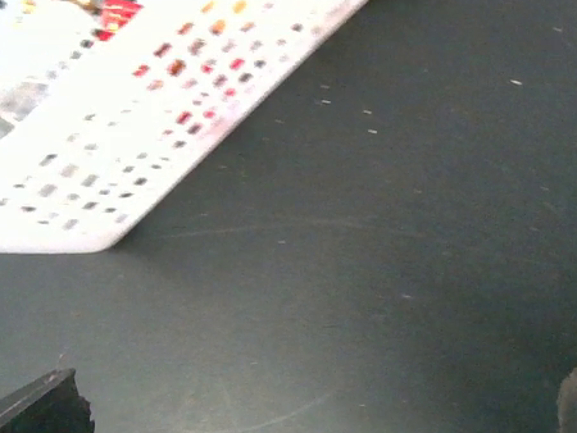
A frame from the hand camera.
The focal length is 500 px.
Depth to the spot at (487,16), please. 23.4 centimeters
Camera-to-spot at (530,269) range? 18.9 centimeters
What's the range from the camera to the spot at (48,310)? 25.7 centimeters
I need to know if the spot at (453,196) is closer than 50 centimeters to the camera. (yes/no) yes
